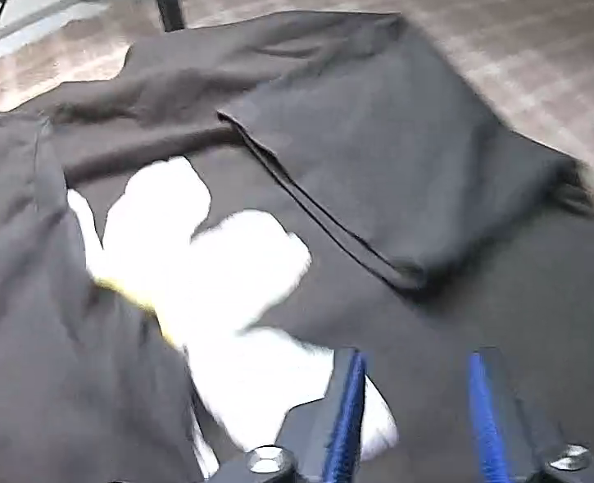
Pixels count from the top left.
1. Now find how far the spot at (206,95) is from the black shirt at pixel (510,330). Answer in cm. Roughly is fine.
roughly 20 cm
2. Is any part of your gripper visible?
Yes, its two fingers.
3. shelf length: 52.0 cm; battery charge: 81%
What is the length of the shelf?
The shelf is 52.0 cm long.
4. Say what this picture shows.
A dark, partly folded garment with a large white and yellow design lies in front of a gripper with blue-edged fingers.
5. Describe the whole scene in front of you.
A black garment that looks like a shirt fills most of the view, with parts of it folded over a white and yellow print. Two dark gripper fingers with blue inner edges reach in from the bottom. Behind the cloth is a pale surface with a faint checked pattern.
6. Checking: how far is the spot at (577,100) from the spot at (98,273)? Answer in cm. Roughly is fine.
roughly 34 cm
